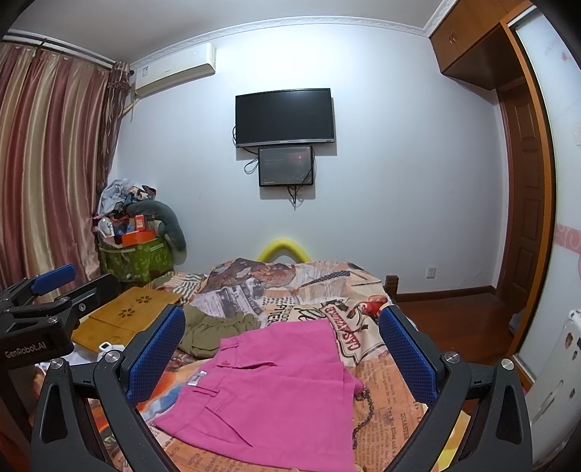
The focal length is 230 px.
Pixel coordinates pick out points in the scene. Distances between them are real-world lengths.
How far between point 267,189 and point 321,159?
18.06 inches

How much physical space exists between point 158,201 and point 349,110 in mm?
1673

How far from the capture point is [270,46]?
1466mm

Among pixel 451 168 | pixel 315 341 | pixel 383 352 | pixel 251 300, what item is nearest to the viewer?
pixel 383 352

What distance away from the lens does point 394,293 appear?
3.634ft

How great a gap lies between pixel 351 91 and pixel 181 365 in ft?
6.39

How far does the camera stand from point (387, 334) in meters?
0.10

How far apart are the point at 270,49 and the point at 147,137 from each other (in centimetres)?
136.1

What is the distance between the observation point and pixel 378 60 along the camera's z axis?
1409 mm

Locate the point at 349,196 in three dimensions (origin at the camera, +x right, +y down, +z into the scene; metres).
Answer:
(0.441, -0.295, 1.675)

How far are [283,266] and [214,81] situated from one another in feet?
5.50

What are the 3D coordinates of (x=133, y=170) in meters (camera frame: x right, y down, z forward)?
(-1.492, -0.650, 1.781)

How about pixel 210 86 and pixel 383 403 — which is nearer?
pixel 383 403

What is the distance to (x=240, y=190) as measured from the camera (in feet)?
5.71

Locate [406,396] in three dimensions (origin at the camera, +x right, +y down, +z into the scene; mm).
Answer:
(239, 318, 337)

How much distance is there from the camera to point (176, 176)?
69.35 inches

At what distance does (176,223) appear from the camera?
1734mm

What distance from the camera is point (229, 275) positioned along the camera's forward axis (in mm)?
987

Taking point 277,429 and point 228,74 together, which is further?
point 228,74

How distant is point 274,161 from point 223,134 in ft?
1.65

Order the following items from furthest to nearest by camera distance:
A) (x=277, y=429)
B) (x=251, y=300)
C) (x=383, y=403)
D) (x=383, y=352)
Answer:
1. (x=251, y=300)
2. (x=383, y=352)
3. (x=383, y=403)
4. (x=277, y=429)

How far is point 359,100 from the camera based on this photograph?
1514 mm
